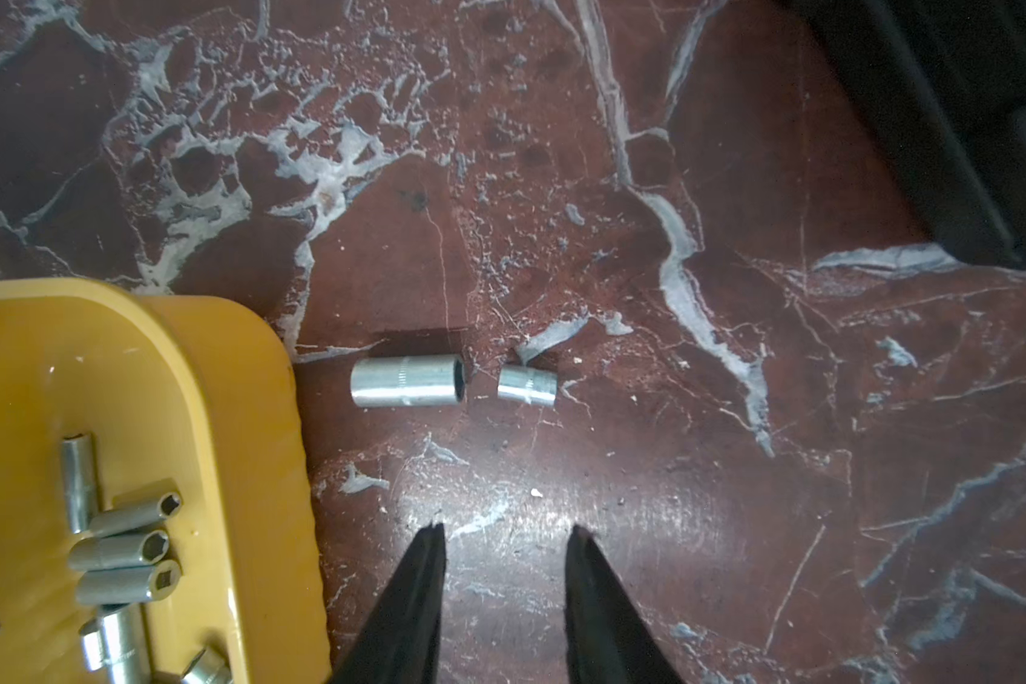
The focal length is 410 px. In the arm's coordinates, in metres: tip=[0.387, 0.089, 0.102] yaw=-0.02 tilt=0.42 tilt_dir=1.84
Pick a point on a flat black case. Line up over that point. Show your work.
Flat black case: pixel (966, 84)
Spot straight below the gripper: (528, 422)
Offset right in the picture: about 0.121 m
Offset up in the picture: about 0.108 m
Picture right, in the arm's axes = (cos(yaw), sin(yaw)) = (cos(-0.02), sin(-0.02)) = (1.000, -0.020)
Picture up, in the arm's axes = (-sin(yaw), cos(yaw)) = (0.020, 1.000)
Move = offset right * picture right + offset up * picture up = 0.121 * (1.000, -0.020) + 0.108 * (0.020, 1.000) = (0.123, 0.106) m
New position = tip + move = (0.387, 0.089) + (0.123, 0.106) = (0.510, 0.195) m
Distance to move = sqrt(0.123^2 + 0.106^2) = 0.162 m
Lined up to begin with (within 0.02 m)? 0.162 >= 0.02, so no
